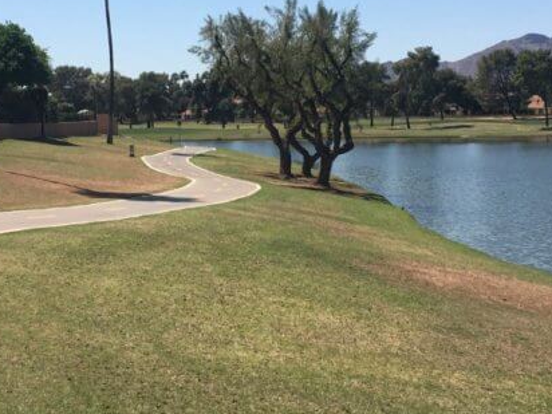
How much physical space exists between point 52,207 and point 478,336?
15.6 metres

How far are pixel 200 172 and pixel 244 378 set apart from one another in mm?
38196

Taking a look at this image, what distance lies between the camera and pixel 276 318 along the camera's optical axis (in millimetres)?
13947

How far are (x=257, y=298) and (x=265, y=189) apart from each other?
24.1 metres

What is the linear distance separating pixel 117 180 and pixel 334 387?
29.6 m

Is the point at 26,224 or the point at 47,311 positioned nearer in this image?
the point at 47,311

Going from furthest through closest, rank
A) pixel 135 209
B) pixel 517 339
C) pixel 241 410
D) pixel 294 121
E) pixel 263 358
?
pixel 294 121, pixel 135 209, pixel 517 339, pixel 263 358, pixel 241 410

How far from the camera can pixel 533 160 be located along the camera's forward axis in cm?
7812

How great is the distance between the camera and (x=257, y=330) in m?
13.0

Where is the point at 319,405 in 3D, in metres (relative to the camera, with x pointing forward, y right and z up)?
(9.86, 0.46, -2.13)

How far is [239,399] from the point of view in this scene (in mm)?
9634

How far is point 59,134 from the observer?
7235 centimetres

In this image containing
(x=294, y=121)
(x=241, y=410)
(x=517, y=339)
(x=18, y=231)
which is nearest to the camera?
(x=241, y=410)

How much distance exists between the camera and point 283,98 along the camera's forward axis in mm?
49020

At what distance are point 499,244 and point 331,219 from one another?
636cm

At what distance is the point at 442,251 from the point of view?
85.6ft

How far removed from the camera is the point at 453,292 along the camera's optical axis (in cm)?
1894

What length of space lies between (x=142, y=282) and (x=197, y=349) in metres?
3.93

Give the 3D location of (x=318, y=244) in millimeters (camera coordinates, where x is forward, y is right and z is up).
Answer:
(22081, 1041, -894)

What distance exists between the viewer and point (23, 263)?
15.4m

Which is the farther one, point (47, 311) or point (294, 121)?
point (294, 121)

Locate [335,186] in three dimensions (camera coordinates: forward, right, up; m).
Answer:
(48.24, 3.26, 1.18)

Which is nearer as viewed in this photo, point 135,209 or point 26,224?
point 26,224
